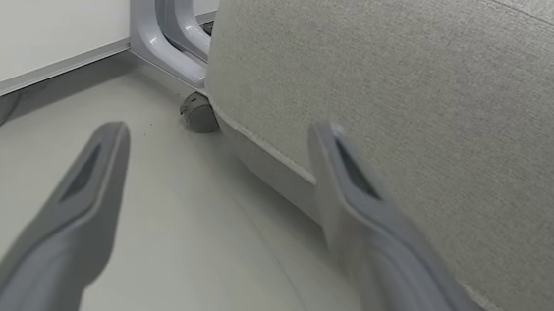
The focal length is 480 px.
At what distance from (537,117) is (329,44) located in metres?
0.16

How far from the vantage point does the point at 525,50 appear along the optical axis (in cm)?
32.6

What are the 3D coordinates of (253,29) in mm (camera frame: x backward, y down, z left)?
(-461, -124, 22)

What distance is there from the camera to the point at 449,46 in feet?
1.15

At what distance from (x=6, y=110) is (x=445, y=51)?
585 millimetres

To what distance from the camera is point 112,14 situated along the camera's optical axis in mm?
664

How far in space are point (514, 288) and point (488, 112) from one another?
140 mm

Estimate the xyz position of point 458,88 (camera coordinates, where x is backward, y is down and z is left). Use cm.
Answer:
(-35.2, -4.9, -13.0)

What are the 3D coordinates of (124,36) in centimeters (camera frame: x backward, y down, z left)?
(-70.5, -18.3, 23.4)

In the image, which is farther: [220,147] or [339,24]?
[220,147]

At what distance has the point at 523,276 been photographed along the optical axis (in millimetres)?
376

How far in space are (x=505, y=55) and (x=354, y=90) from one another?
0.12 m

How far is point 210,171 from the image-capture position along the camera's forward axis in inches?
25.40

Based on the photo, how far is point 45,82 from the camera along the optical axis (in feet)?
2.35

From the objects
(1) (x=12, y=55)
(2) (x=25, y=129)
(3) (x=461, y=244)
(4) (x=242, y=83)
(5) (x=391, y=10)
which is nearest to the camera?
(5) (x=391, y=10)

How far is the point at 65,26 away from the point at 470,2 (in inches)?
19.82

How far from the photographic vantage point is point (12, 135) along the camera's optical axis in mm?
622

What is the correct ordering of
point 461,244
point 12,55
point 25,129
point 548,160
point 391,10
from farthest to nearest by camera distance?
point 25,129, point 12,55, point 461,244, point 391,10, point 548,160

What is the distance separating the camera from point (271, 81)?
1.532ft

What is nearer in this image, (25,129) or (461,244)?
(461,244)

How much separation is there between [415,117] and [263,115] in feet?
0.55

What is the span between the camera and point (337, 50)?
40.4 centimetres

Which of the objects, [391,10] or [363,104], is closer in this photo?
[391,10]
